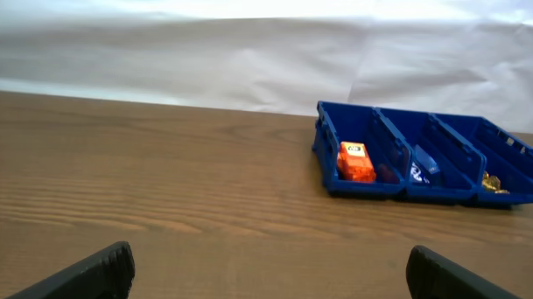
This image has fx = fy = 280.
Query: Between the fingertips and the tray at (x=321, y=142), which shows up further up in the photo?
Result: the tray at (x=321, y=142)
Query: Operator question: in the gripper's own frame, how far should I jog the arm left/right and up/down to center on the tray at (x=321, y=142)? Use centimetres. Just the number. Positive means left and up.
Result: (-6.9, -10.9)
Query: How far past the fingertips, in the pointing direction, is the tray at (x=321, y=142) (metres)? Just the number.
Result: 0.351
